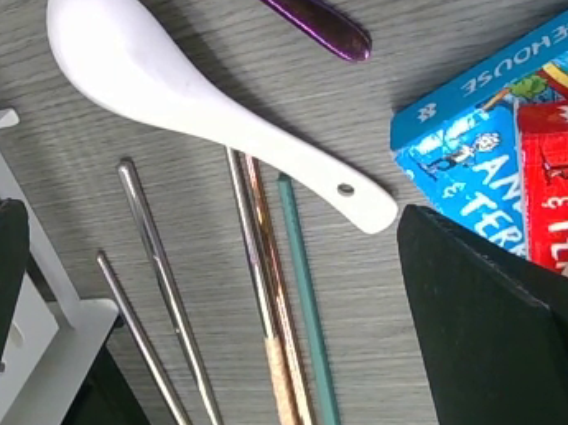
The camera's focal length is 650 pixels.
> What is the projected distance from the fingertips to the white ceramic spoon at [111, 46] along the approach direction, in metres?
Something like 0.069 m.
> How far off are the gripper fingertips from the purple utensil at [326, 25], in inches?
approx 3.0 in
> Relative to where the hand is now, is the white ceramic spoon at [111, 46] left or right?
Left, I think.
